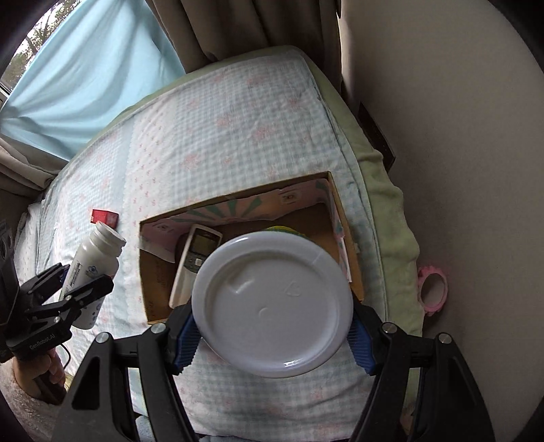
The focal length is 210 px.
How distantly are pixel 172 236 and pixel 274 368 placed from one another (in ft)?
1.15

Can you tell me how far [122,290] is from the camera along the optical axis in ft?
1.32

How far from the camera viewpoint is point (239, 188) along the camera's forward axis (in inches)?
15.19

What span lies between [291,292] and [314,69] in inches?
23.49

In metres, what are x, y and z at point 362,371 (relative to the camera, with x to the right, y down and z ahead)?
(0.148, 0.230, 0.266)

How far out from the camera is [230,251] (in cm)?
7.8

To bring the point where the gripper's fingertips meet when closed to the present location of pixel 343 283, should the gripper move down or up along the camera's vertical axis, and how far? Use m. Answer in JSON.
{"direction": "up", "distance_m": 0.017}

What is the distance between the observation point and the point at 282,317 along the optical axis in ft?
0.26

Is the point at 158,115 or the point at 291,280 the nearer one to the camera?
the point at 291,280

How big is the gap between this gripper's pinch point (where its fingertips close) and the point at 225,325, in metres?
0.05

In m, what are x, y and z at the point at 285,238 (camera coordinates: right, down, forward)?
(0.005, 0.002, 0.077)

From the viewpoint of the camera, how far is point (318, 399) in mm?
266

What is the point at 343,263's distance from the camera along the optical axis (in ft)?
0.90

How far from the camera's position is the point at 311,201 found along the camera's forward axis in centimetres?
32.5

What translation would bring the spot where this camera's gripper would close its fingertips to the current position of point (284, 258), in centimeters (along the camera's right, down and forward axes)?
(0.3, -2.7, -5.1)

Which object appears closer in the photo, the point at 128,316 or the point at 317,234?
the point at 317,234

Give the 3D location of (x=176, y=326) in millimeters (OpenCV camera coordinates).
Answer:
(-40, 39, 75)

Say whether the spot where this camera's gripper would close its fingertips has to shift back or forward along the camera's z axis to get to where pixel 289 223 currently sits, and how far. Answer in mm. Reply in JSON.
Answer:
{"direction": "forward", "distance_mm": 216}

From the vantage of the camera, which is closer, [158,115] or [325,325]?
[325,325]

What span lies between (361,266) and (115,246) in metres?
0.33

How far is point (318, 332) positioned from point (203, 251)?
0.30 m

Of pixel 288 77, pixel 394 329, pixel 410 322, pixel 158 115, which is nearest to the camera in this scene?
pixel 394 329

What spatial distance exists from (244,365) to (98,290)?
151mm

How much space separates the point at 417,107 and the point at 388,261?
0.35 metres

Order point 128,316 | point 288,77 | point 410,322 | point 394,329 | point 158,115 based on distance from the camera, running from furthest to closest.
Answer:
point 158,115 → point 288,77 → point 128,316 → point 410,322 → point 394,329

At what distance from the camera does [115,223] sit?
0.44 meters

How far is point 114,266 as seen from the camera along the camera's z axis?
15.0 cm
